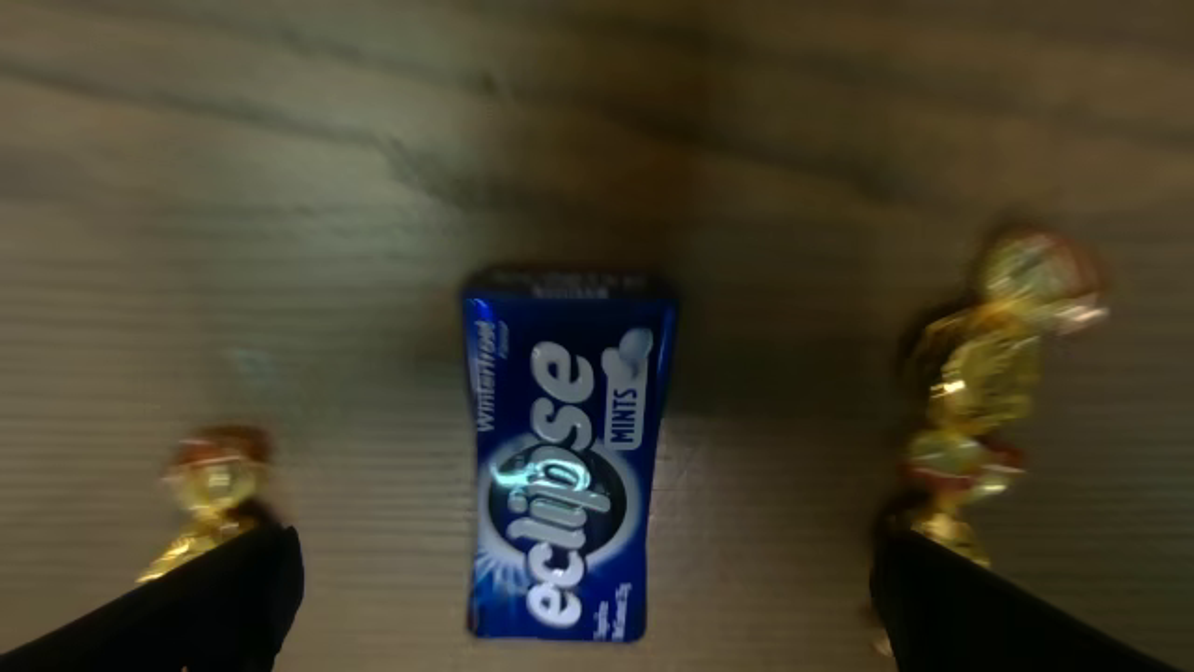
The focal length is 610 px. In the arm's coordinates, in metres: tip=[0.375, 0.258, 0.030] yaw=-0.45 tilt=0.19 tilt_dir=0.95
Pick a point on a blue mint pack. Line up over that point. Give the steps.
Blue mint pack: pixel (569, 458)
Where the gripper would land: (593, 478)
Gap right in the picture ≈ -0.004 m
Gap up in the picture ≈ 0.005 m
Picture right, in the arm's axes = (cos(yaw), sin(yaw)) = (cos(-0.45), sin(-0.45)) = (0.900, -0.435)
Picture up, in the arm's axes = (-sin(yaw), cos(yaw)) = (0.435, 0.900)
Move = gap right × picture right + gap up × picture up = -0.004 × (0.900, -0.435) + 0.005 × (0.435, 0.900) = (-0.001, 0.006) m
Target = tip + move = (0.375, 0.258) + (-0.001, 0.006) = (0.374, 0.264) m
Length of the move = √((-0.001)² + 0.006²) = 0.006 m
Already lined up (within 0.02 m)? 0.006 < 0.02, so yes
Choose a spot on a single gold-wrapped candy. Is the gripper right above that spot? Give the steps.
Single gold-wrapped candy: pixel (211, 490)
Where the gripper would land: (593, 478)
Gap right in the picture ≈ -0.082 m
Gap up in the picture ≈ -0.013 m
Picture right, in the arm's axes = (cos(yaw), sin(yaw)) = (cos(-0.45), sin(-0.45)) = (0.900, -0.435)
Picture up, in the arm's axes = (-sin(yaw), cos(yaw)) = (0.435, 0.900)
Move = gap right × picture right + gap up × picture up = -0.082 × (0.900, -0.435) + (-0.013) × (0.435, 0.900) = (-0.079, 0.024) m
Target = tip + move = (0.375, 0.258) + (-0.079, 0.024) = (0.296, 0.282) m
Length of the move = √((-0.079)² + 0.024²) = 0.083 m
Lined up (within 0.02 m)? 0.083 ≥ 0.02, so no
